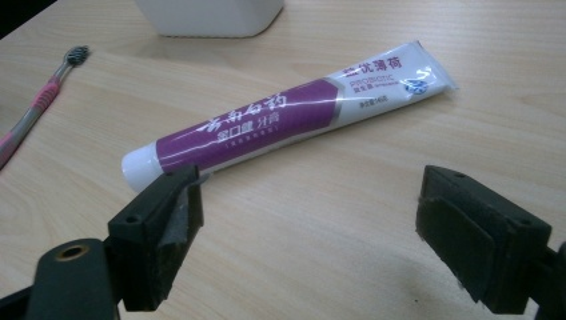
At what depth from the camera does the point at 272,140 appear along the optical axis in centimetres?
16.9

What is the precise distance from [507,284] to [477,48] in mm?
177

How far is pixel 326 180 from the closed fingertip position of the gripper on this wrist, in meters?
0.053

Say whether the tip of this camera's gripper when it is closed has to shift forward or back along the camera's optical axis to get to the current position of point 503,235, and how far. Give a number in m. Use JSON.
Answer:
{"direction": "back", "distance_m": 0.049}

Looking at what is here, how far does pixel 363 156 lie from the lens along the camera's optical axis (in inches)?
6.50

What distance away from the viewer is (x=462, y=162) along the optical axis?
0.147m

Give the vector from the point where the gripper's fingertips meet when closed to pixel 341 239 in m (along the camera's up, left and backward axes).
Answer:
(-0.032, -0.020, -0.029)

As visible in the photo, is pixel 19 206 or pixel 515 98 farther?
pixel 19 206

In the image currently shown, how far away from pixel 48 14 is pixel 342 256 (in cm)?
59.6

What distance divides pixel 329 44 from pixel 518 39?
12.4 cm

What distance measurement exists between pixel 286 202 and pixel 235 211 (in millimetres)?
30

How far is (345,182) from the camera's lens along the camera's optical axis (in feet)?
0.522

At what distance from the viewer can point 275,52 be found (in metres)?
0.244

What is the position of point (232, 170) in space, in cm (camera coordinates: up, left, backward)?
(-0.6, 3.1, -18.4)

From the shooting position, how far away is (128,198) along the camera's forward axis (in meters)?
0.194

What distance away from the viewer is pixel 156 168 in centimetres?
16.5

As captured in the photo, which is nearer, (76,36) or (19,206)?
(19,206)

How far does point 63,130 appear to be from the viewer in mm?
263

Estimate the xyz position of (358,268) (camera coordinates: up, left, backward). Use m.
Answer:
(-0.050, -0.035, -0.132)

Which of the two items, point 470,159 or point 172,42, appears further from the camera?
point 172,42

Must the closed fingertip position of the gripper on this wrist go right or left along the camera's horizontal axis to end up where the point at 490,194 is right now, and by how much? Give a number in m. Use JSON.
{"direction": "right", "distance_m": 0.044}

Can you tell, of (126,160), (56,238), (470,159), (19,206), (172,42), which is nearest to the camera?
(470,159)

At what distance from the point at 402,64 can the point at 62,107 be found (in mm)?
313

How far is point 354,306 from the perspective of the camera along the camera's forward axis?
0.124 m

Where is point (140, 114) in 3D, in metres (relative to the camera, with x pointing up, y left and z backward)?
(0.039, 0.120, -0.245)

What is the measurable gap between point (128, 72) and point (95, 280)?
0.949 feet

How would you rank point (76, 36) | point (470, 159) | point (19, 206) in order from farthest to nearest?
point (76, 36) > point (19, 206) > point (470, 159)
